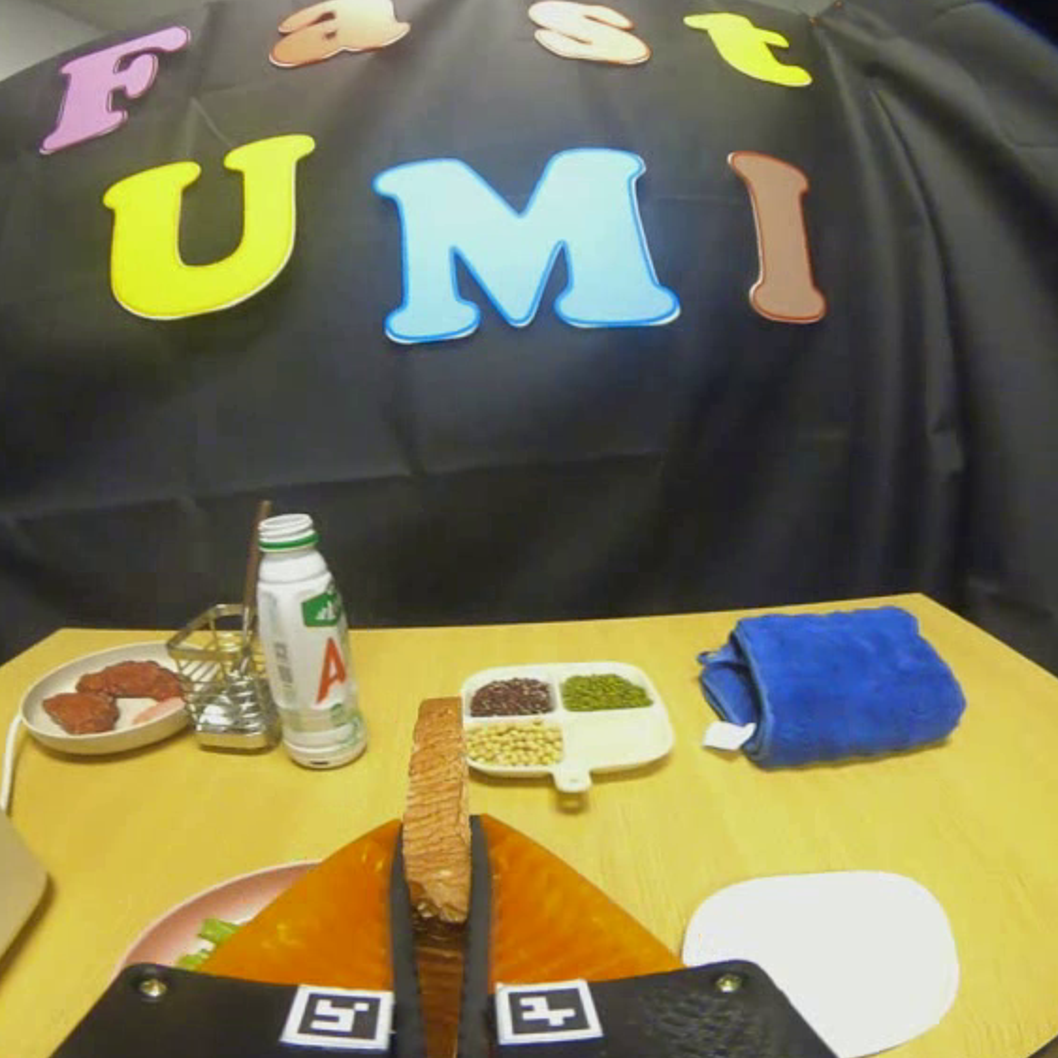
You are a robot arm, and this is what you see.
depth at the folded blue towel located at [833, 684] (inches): 14.2
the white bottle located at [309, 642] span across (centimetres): 6.2
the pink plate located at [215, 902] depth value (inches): 10.1
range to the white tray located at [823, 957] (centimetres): 19.9
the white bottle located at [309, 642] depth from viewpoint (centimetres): 39.3
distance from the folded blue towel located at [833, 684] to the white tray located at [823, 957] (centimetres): 22.1
